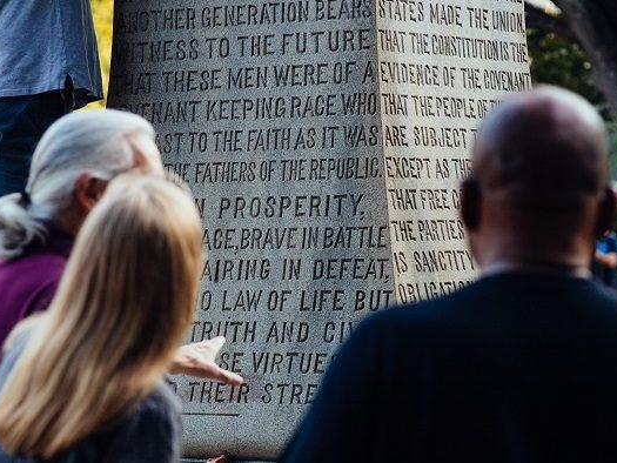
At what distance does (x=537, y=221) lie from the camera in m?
3.10

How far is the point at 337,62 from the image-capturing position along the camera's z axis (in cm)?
700

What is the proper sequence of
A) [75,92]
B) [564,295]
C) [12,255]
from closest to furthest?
[564,295] → [12,255] → [75,92]

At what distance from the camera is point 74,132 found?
13.9ft

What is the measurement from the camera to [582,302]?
3073 millimetres

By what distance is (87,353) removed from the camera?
3362 mm

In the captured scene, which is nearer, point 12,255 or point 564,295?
point 564,295

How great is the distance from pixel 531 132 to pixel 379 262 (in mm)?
3738

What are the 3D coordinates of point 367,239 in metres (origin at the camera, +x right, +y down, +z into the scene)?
(0.21, 0.03, 6.89)

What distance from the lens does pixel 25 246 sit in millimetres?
4160

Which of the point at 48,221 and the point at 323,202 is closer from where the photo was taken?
the point at 48,221

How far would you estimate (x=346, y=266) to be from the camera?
6.92 meters

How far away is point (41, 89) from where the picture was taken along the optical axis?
6598 mm

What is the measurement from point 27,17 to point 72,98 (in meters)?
0.32

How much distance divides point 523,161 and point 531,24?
13.5 metres

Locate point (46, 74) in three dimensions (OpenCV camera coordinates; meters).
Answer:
(-0.89, -0.53, 6.62)

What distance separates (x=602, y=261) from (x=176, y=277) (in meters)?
17.1

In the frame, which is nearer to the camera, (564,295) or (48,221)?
(564,295)

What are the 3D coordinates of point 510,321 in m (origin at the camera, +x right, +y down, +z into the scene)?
(0.31, 0.14, 3.01)

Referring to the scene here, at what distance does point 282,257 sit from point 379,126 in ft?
2.00

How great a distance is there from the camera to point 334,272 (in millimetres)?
6949

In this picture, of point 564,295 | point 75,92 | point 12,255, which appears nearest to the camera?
point 564,295

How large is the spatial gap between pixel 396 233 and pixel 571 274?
3810 millimetres
